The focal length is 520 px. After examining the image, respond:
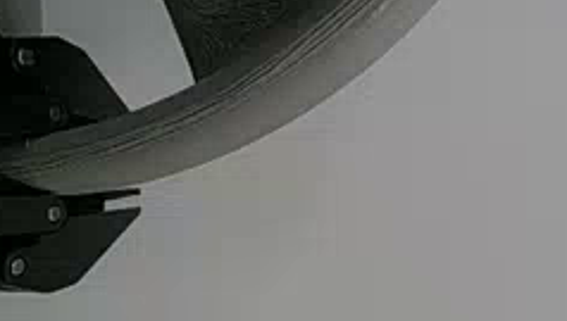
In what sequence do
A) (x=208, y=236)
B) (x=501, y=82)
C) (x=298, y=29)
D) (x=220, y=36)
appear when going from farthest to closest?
1. (x=208, y=236)
2. (x=501, y=82)
3. (x=220, y=36)
4. (x=298, y=29)

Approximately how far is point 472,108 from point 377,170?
0.057m

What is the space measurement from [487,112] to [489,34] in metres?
0.039

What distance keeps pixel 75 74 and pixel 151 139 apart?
35 millimetres

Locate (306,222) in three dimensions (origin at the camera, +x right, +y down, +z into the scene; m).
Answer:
(0.012, 0.032, 0.263)

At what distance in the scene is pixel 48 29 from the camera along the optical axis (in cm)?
27.5

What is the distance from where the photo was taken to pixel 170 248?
0.274m

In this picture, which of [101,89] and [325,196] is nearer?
[101,89]

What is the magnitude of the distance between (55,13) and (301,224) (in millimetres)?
163

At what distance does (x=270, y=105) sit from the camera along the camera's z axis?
0.104 metres

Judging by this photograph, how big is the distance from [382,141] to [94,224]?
15.9 cm

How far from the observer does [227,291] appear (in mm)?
271

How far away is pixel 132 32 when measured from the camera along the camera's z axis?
0.884 ft

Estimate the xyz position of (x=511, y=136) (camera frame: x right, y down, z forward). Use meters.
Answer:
(0.114, -0.012, 0.246)

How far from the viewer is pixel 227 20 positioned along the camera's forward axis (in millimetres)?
125

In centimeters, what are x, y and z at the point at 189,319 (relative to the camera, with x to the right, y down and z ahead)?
(-4.8, 8.3, 27.5)

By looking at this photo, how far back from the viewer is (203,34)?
127 mm

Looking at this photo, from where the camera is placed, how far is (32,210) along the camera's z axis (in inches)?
4.53

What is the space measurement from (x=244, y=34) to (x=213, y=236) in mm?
164

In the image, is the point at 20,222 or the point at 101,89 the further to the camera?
the point at 101,89

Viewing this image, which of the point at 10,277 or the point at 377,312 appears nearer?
the point at 10,277

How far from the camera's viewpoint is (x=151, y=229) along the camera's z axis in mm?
274

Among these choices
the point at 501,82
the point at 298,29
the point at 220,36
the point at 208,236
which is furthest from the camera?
the point at 208,236
